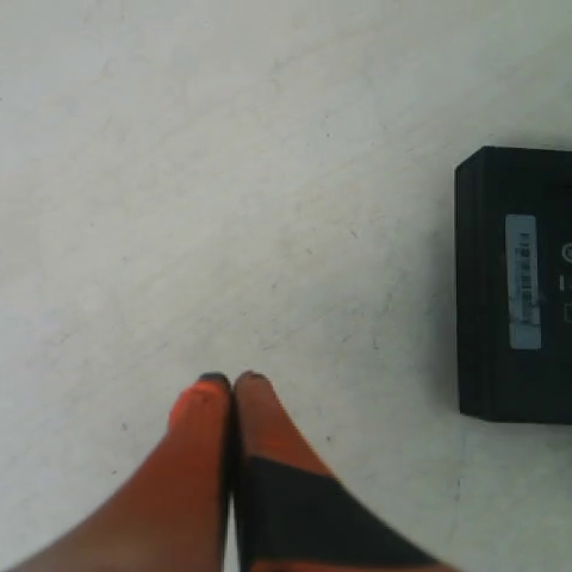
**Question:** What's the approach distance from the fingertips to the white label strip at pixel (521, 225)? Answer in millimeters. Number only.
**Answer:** 63

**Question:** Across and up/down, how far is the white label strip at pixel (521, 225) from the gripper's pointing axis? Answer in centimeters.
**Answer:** right by 8.3; up by 2.1

